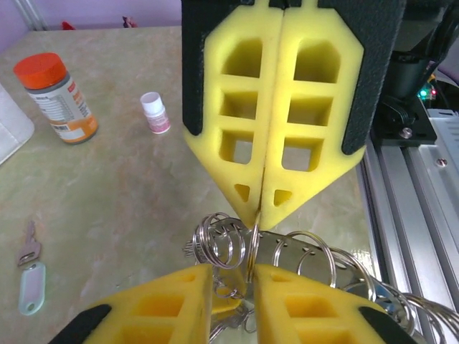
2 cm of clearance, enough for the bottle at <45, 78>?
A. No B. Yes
A.
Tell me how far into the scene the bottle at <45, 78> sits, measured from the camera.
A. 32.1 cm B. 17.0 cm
A.
